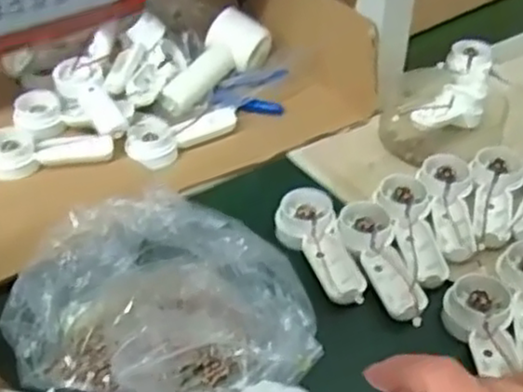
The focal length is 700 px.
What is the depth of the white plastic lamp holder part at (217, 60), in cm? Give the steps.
Endpoints: (249, 16), (174, 116)
Real span ≈ 13.1 cm
Span in the image = sqrt((249 - 174)^2 + (116 - 16)^2) = 125 px
Distance = focal length * real span / span in the image = 700 * 13.1 / 125 = 73.4 cm
